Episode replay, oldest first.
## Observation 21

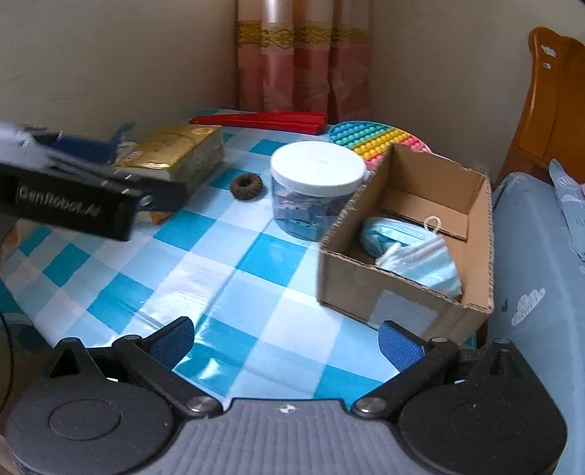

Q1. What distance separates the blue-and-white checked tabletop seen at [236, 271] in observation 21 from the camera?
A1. ~10.6 in

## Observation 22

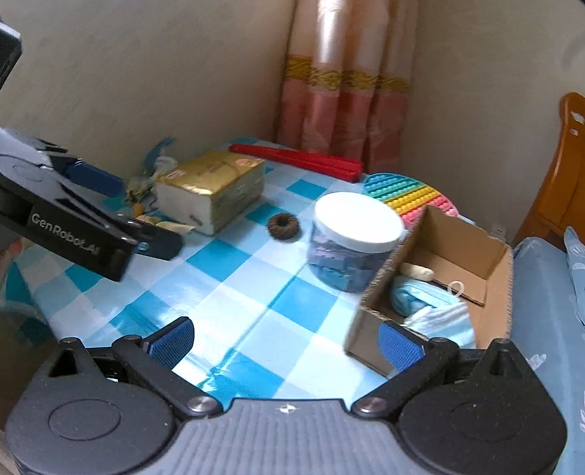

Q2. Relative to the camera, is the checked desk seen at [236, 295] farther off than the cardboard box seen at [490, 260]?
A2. no

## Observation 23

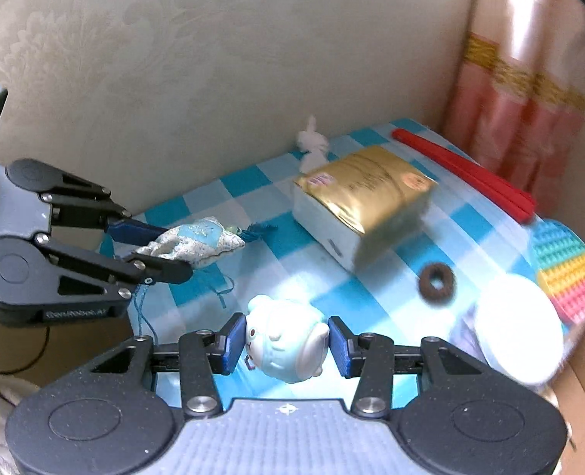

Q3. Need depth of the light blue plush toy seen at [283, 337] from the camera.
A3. ~4.7 in

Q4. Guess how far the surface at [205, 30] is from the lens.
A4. ~9.3 in

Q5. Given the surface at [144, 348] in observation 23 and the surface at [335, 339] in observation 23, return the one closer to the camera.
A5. the surface at [144, 348] in observation 23

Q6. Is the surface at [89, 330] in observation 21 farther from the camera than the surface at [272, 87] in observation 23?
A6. no

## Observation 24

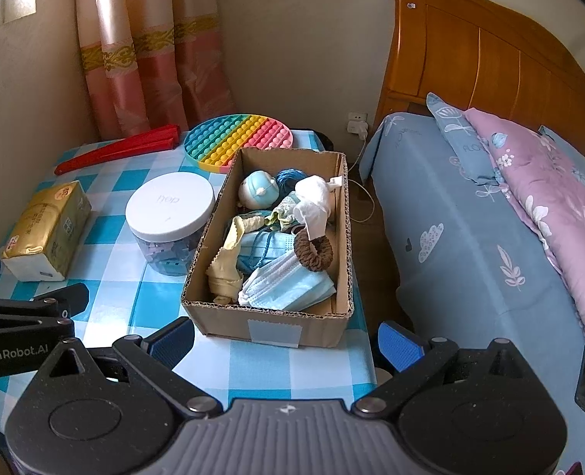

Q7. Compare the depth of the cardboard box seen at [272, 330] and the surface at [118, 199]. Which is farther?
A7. the surface at [118, 199]

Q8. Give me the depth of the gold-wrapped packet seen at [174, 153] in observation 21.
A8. ~12.8 in

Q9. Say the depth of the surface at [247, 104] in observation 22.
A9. ~25.2 in

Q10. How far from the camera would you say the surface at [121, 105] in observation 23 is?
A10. ~9.5 in

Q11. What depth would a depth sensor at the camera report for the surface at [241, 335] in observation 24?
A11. ~9.6 in

